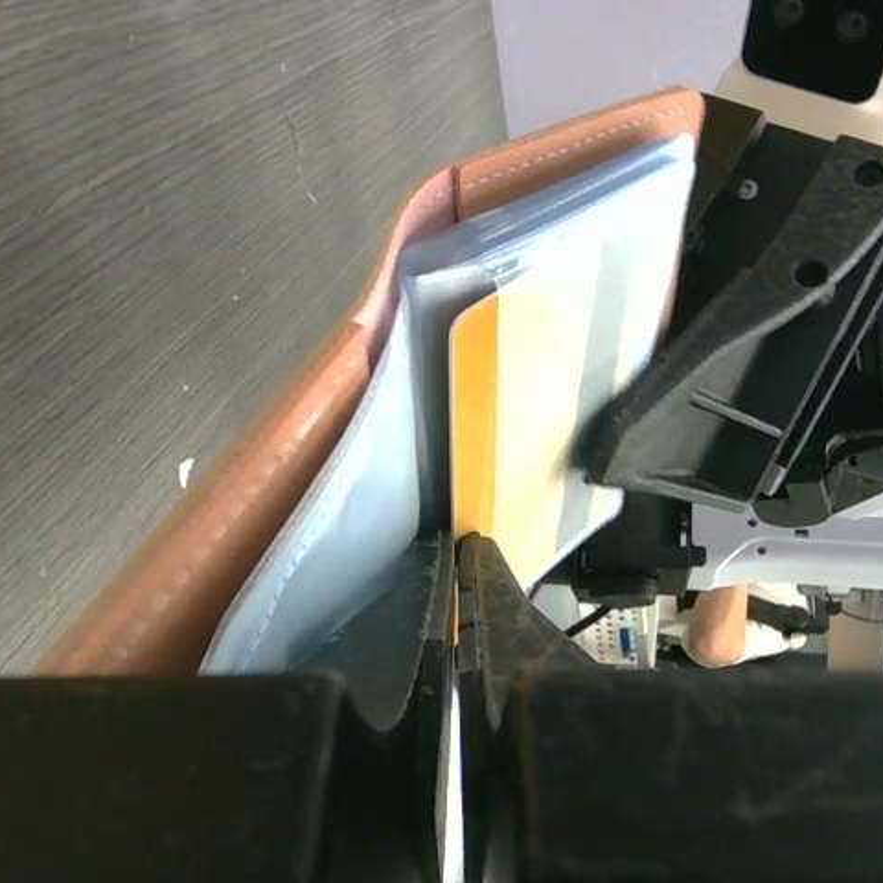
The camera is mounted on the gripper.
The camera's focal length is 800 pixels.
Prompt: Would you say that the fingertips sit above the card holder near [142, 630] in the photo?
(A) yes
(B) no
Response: A

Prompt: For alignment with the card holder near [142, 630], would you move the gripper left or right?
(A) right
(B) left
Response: B

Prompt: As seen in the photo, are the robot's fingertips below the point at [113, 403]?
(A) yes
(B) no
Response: A

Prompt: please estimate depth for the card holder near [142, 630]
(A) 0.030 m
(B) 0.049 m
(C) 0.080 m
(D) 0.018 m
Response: C

